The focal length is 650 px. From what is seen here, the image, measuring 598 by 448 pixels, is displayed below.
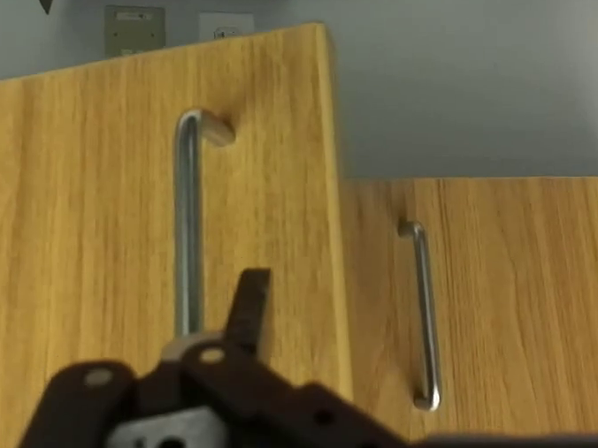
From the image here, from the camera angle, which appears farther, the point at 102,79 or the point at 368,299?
the point at 368,299

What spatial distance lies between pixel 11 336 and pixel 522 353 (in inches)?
11.27

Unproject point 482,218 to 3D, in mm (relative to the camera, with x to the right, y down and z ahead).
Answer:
(116, -3, 407)

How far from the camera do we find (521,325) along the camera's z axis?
395 mm

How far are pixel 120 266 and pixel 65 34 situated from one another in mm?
665

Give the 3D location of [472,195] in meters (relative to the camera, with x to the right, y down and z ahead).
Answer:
(0.111, -0.018, 0.410)

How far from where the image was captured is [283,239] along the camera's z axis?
21.2 cm

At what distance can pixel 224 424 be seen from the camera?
0.106 m

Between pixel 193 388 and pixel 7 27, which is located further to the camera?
pixel 7 27

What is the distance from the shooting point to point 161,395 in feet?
0.376

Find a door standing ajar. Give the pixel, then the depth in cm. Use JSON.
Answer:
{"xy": [40, 228], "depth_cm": 24.1}

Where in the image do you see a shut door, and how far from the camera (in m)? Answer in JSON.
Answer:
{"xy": [544, 269], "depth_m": 0.405}

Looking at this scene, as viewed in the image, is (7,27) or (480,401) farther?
(7,27)

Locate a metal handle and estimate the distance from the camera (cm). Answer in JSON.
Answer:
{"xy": [187, 216], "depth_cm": 20.4}

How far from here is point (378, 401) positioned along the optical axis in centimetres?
37.3

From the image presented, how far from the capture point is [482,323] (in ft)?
1.285

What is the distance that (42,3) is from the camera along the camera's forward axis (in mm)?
764

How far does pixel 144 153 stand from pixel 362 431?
6.61 inches

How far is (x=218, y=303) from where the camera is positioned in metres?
0.213
